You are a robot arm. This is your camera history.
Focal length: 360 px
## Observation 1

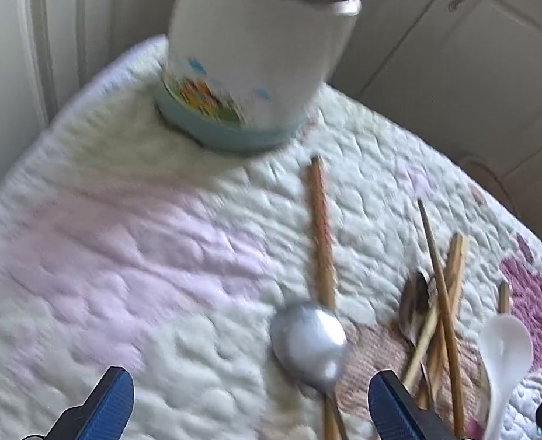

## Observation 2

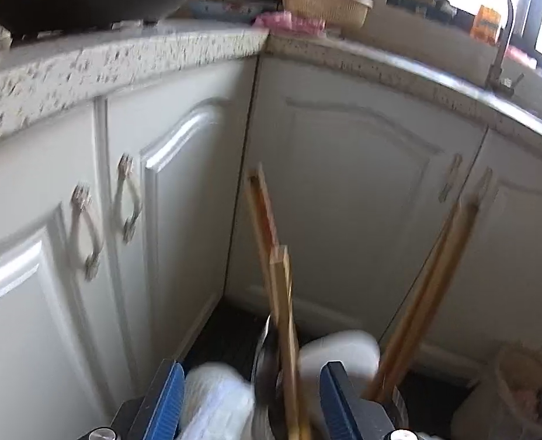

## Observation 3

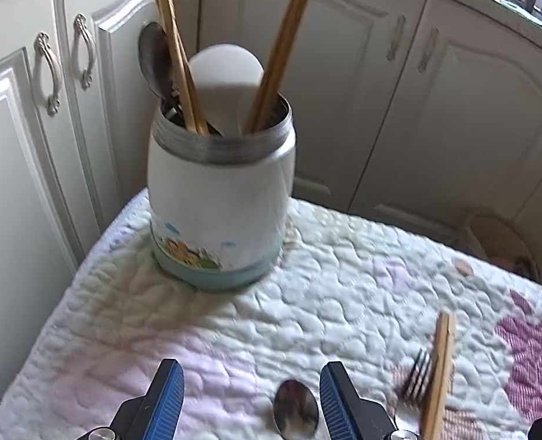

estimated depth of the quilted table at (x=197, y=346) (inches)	9.0
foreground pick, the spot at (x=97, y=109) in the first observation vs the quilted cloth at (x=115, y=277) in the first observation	quilted cloth at (x=115, y=277) in the first observation
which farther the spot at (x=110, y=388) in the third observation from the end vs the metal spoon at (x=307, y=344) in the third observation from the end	metal spoon at (x=307, y=344) in the third observation from the end
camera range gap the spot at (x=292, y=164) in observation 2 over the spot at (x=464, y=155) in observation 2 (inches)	5.1
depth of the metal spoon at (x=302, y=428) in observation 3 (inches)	7.7
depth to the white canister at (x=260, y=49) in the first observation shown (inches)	6.5
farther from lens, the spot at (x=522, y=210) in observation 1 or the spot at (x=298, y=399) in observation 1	spot at (x=522, y=210) in observation 1
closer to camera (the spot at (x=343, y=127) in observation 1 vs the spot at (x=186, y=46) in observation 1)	spot at (x=186, y=46) in observation 1
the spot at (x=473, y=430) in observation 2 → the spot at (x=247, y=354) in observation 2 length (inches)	25.4
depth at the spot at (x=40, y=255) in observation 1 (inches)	6.1
